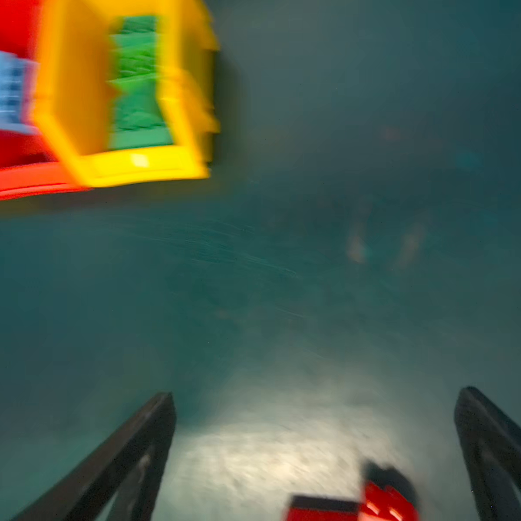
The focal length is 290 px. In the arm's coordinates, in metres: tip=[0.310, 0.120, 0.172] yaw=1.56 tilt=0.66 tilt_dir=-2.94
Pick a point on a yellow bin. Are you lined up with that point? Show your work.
Yellow bin: pixel (73, 94)
Spot straight below the gripper: (330, 341)
Error right in the picture ≈ -0.217 m
Error up in the picture ≈ 0.199 m
Picture right, in the arm's axes = (cos(yaw), sin(yaw)) = (cos(1.56), sin(1.56)) = (0.011, 1.000)
Picture up, in the arm's axes = (-sin(yaw), cos(yaw)) = (-1.000, 0.011)
Move = error right × picture right + error up × picture up = -0.217 × (0.011, 1.000) + 0.199 × (-1.000, 0.011) = (-0.201, -0.215) m
New position = tip + move = (0.310, 0.120) + (-0.201, -0.215) = (0.109, -0.095) m
Distance to move = √((-0.201)² + (-0.215)²) = 0.294 m
Lined up (within 0.02 m)? 0.294 ≥ 0.02, so no
